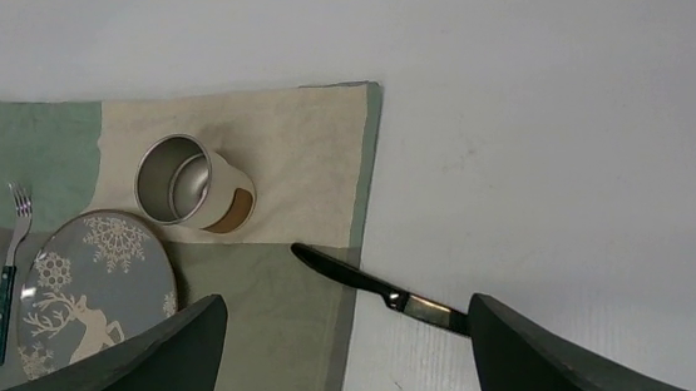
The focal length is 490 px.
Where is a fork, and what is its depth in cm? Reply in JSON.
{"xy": [20, 197], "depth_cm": 57.6}
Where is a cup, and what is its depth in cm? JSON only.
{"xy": [188, 187], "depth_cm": 46.2}
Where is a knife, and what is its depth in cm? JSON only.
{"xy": [403, 301], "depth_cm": 40.6}
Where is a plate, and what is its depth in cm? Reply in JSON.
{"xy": [99, 287], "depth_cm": 51.3}
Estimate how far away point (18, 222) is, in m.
0.571
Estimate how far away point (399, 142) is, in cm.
43.0
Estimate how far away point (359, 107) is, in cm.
44.3
